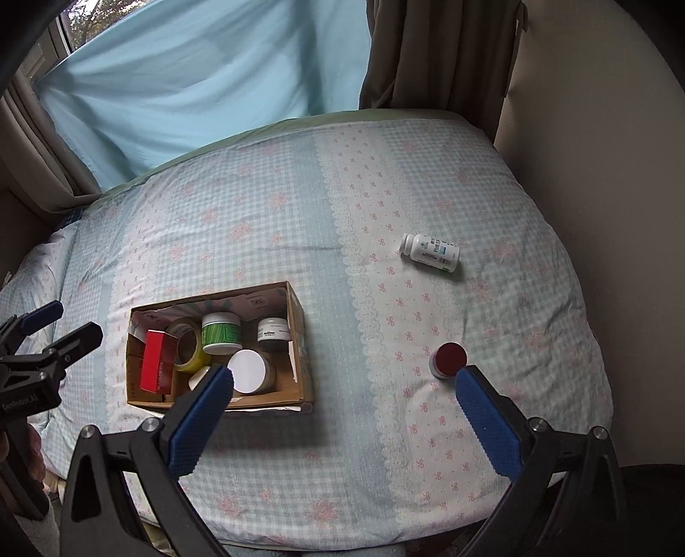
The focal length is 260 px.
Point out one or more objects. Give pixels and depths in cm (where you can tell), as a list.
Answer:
- small red-capped jar [447, 359]: 36.5 cm
- beige wall [599, 128]
- white pill bottle [430, 252]: 43.0 cm
- cardboard box [299, 325]
- brown curtain [436, 55]

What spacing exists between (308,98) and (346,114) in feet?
0.910

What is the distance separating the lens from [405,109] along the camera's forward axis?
67.3 centimetres

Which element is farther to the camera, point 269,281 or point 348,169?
point 348,169

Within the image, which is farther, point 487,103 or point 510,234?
point 487,103

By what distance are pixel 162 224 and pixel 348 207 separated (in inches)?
19.02

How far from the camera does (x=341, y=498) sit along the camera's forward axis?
31.5 cm

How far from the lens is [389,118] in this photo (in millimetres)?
637

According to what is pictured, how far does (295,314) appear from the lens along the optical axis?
36.7 cm

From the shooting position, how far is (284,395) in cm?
33.7

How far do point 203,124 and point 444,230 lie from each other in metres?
0.936

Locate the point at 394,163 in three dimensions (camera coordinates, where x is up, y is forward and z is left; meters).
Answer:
(0.309, 0.564, -0.123)

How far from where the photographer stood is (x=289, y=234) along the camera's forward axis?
503 millimetres

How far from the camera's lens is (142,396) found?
1.090ft

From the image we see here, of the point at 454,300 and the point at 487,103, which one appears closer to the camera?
the point at 454,300

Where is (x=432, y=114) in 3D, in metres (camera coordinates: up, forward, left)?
(0.561, 0.652, -0.281)

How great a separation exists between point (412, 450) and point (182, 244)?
0.620 meters

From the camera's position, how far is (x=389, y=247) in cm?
48.3
